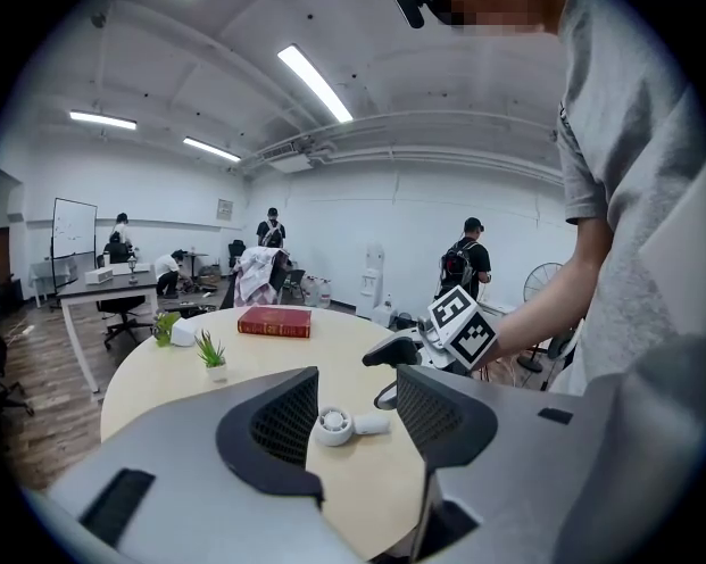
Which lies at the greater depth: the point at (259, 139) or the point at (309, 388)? The point at (259, 139)
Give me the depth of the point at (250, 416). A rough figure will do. About 6 centimeters
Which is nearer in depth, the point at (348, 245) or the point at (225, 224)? The point at (348, 245)
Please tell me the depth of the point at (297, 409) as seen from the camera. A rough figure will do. About 9 centimeters
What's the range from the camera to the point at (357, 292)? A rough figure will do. About 326 centimeters
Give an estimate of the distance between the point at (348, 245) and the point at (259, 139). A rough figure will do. About 322 centimeters
